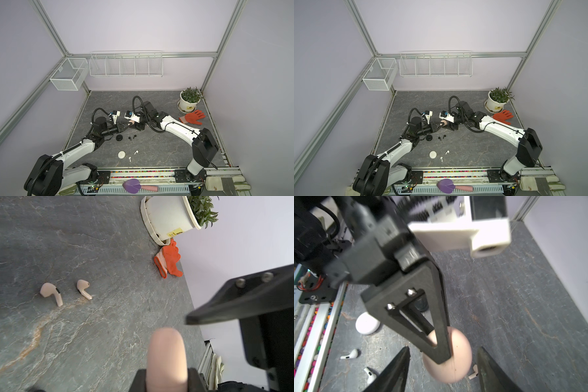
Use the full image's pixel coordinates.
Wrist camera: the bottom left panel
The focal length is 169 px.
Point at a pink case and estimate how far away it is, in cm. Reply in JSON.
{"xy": [166, 356], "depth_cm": 7.9}
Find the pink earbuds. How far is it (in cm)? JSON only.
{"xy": [48, 288], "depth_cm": 20.7}
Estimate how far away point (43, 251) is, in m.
0.223
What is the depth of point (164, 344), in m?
0.084
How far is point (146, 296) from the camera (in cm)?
41.3
